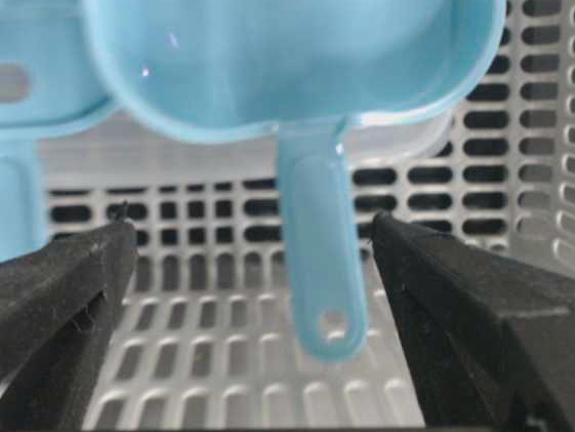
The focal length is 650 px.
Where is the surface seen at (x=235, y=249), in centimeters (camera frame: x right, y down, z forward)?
(-2.6, 1.7, 32.6)

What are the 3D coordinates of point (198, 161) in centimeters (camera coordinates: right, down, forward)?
(-3.9, -2.4, 28.4)

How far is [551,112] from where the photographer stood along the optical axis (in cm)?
31.1

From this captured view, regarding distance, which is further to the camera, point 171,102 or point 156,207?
point 156,207

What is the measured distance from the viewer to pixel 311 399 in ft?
0.832

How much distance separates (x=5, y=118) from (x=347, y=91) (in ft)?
0.444

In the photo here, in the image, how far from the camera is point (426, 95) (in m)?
0.243

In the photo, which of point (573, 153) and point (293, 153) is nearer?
point (293, 153)

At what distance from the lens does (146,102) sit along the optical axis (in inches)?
8.92

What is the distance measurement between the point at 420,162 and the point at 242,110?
0.109 m

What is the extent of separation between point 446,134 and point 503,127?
30 mm

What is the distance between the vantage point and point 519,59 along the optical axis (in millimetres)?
313

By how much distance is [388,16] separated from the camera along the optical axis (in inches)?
10.12

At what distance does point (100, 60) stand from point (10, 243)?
0.084m

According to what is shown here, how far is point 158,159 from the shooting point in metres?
0.280

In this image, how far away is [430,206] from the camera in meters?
0.337

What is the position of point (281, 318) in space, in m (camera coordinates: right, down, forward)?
(-0.003, 0.046, 0.295)

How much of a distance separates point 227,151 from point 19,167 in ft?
0.280

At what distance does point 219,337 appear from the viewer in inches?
11.25

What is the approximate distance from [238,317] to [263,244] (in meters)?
0.045
